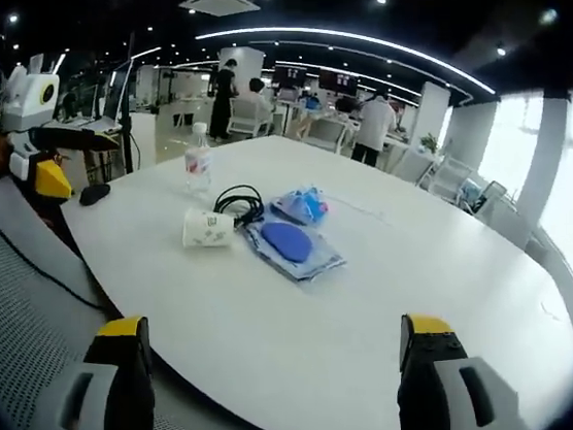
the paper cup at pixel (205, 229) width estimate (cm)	5.7
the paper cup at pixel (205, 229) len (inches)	3.2
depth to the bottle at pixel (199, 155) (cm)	45.4
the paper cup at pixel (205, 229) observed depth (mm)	341
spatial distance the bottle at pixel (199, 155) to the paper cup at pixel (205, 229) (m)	0.208
